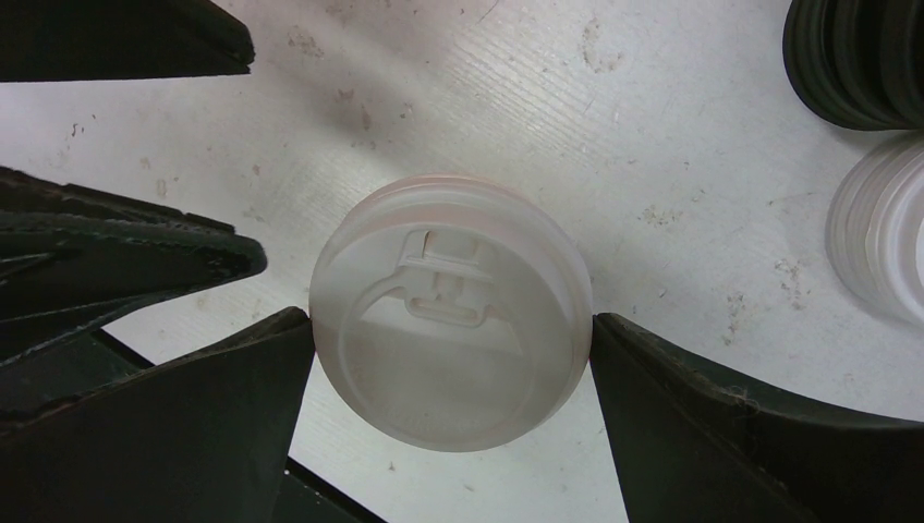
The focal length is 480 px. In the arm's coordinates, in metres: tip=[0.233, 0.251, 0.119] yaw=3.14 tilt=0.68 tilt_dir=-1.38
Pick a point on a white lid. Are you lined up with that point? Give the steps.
White lid: pixel (450, 280)
Going straight down, the gripper lands at: (448, 318)
Gap right in the image ~ 0.004 m
Gap up in the image ~ 0.017 m
Image right, in the arm's axes = (cos(yaw), sin(yaw)) = (cos(3.14), sin(3.14)) = (-1.000, 0.002)
Image up, in the arm's axes = (-sin(yaw), cos(yaw)) = (-0.002, -1.000)
Move = gap right * image right + gap up * image up = 0.004 * (-1.000, 0.002) + 0.017 * (-0.002, -1.000) = (-0.004, -0.017) m
Goal = tip + move = (0.233, 0.251) + (-0.004, -0.017) = (0.229, 0.234) m
Distance to move = sqrt((-0.004)**2 + (-0.017)**2) = 0.017 m
Lined up (within 0.02 m)? 0.017 < 0.02, so yes
